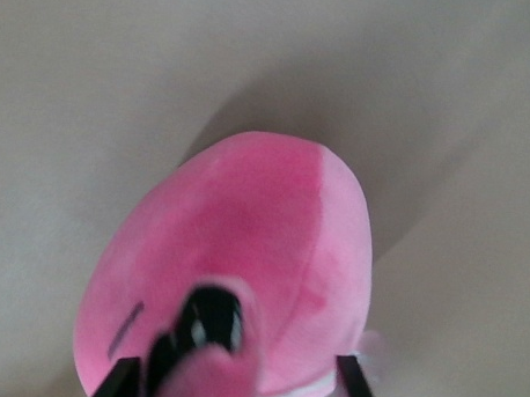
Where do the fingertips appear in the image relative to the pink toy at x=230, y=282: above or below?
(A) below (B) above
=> A
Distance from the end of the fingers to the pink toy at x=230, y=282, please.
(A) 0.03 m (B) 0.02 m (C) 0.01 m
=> A
